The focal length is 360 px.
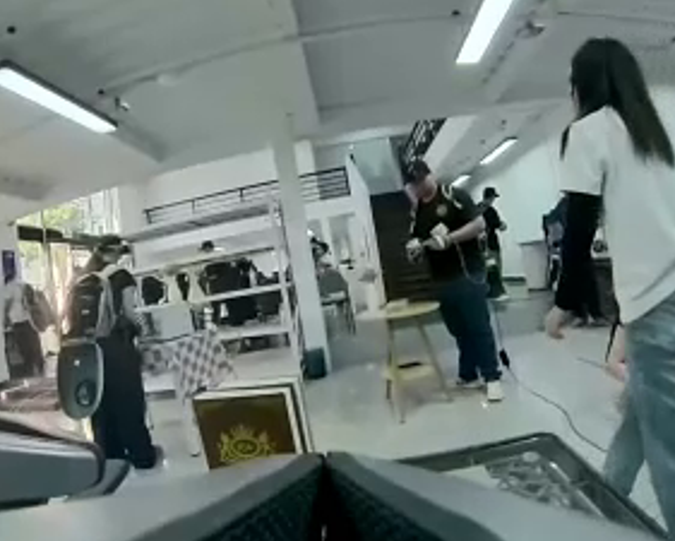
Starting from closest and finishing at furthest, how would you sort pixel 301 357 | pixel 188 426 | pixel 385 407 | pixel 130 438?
pixel 130 438, pixel 188 426, pixel 385 407, pixel 301 357

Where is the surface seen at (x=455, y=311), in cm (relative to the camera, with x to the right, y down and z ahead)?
(79.8, 27.5, 238.9)

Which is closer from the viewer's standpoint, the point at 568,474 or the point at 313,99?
the point at 568,474

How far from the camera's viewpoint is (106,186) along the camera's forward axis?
4044mm

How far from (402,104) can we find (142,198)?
391.6cm

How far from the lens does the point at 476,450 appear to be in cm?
62.2

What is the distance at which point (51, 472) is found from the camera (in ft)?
0.445

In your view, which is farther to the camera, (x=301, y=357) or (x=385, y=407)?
(x=301, y=357)

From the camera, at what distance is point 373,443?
2.032 metres

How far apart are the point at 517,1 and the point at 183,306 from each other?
3455mm

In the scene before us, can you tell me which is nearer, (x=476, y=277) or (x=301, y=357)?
(x=476, y=277)

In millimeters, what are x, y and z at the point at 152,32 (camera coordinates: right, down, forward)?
(-1262, -1647, 2087)

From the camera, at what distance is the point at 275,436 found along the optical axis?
496mm

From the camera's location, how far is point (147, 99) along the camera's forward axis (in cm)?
287.1

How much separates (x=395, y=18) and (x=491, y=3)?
0.885m

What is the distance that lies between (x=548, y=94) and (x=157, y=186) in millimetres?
5382

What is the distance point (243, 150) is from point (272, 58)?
136.7cm

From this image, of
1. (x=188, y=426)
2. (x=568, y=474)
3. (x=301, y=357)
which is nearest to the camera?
(x=568, y=474)

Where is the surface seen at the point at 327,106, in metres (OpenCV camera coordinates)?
(-0.102, -1.792, 3.791)

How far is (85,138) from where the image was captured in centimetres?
318.7

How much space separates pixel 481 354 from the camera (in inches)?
93.79

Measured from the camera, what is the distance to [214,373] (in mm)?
2605

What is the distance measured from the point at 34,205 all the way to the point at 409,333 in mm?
5157
